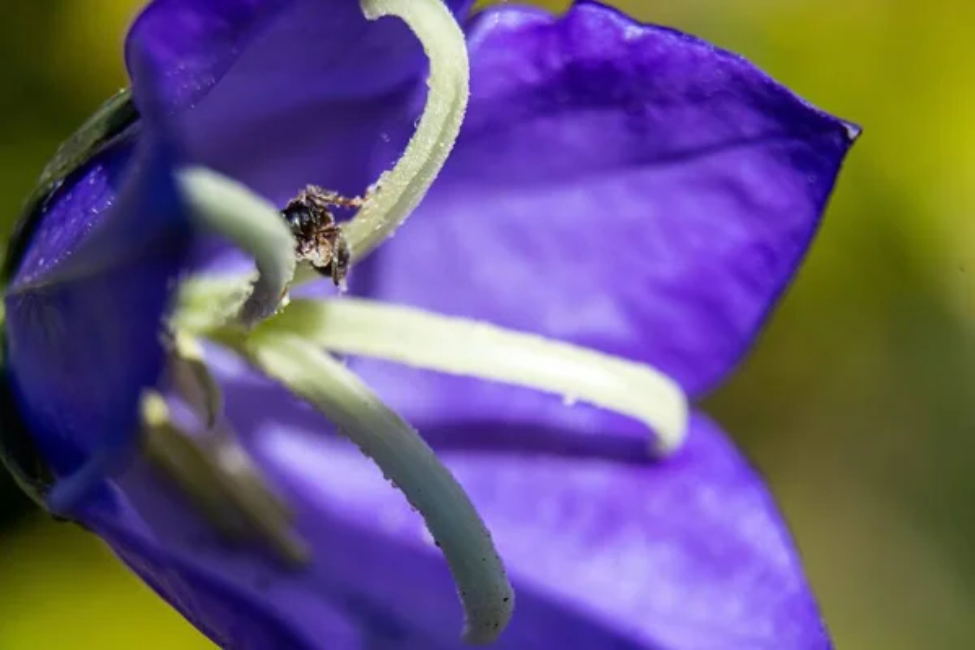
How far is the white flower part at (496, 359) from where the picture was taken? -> 7.2 cm
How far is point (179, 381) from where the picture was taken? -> 7.2 cm
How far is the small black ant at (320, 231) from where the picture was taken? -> 6.8 cm
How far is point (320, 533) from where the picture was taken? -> 7.5 cm
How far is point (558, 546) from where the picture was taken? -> 7.4 cm
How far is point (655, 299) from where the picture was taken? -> 7.7 cm
